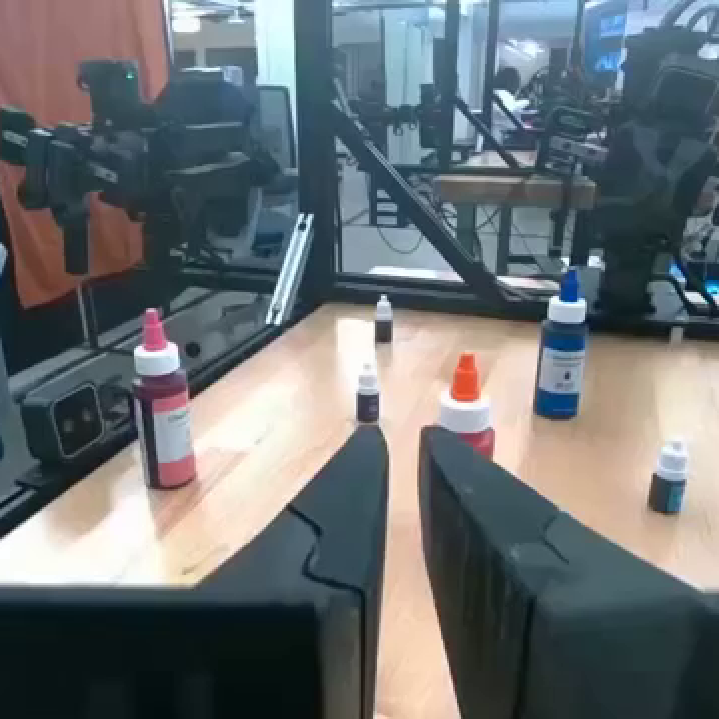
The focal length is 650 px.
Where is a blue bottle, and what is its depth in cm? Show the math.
Location: (560, 362)
Edges: (554, 418), (572, 270)
Size in the image = sqrt((572 - 554)**2 + (418 - 270)**2) = 149 px
Real size ~ 11.7 cm
Distance = focal length * real size / size in the image = 650 * 11.7 / 149 = 51.0 cm
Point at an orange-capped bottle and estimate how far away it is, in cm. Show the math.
Location: (462, 402)
Edges: (440, 413), (488, 402)
Size in the image = sqrt((488 - 440)**2 + (413 - 402)**2) = 49 px
Real size ~ 2.5 cm
Distance = focal length * real size / size in the image = 650 * 2.5 / 49 = 33.2 cm
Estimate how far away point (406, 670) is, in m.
0.29
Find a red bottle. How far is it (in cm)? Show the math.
Location: (160, 392)
Edges: (151, 310), (171, 488)
Size in the image = sqrt((171 - 151)**2 + (488 - 310)**2) = 179 px
Real size ~ 11.8 cm
Distance = focal length * real size / size in the image = 650 * 11.8 / 179 = 42.8 cm
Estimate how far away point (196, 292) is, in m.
0.90
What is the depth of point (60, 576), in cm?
35.2
